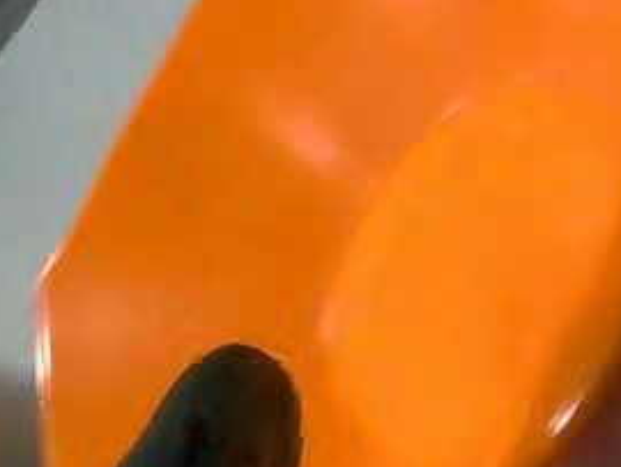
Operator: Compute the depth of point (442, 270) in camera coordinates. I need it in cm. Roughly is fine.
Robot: Around 22 centimeters
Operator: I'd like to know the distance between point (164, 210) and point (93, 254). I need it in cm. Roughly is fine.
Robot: Around 2 centimeters
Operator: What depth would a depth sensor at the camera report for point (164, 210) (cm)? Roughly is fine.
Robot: Around 26 centimeters
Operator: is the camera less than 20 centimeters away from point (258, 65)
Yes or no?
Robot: No
